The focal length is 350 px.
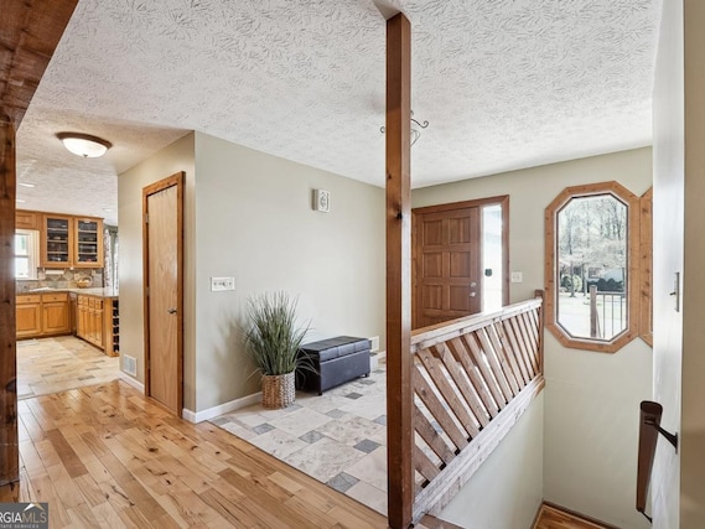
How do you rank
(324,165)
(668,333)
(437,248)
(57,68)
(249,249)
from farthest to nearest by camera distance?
(437,248)
(324,165)
(249,249)
(57,68)
(668,333)

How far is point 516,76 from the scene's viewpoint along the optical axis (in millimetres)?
2140

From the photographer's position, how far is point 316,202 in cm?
406

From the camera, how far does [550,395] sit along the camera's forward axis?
388 cm

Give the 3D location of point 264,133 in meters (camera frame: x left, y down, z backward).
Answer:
(0.75, -1.13, -3.07)

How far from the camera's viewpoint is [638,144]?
3.26 m

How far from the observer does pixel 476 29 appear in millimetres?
1729

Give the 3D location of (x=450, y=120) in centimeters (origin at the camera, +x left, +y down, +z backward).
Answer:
(-79, -116, -281)

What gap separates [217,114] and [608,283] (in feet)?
13.2

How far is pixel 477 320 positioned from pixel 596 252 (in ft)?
6.89

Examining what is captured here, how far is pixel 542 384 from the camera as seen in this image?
12.6 feet

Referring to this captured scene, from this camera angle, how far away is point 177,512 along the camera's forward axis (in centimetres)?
188

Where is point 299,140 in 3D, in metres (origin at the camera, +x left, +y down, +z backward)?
(0.48, -1.13, -3.24)

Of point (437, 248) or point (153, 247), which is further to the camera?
point (437, 248)

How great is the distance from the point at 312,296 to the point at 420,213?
80.8 inches

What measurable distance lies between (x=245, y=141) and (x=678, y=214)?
123 inches

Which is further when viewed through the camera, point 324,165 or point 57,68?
point 324,165

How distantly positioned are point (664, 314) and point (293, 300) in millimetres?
3047

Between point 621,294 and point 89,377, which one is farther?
point 89,377

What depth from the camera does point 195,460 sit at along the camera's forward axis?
2382 millimetres

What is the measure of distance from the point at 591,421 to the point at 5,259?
5089mm

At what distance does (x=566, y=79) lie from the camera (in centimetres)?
218

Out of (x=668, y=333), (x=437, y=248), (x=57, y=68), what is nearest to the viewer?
(x=668, y=333)
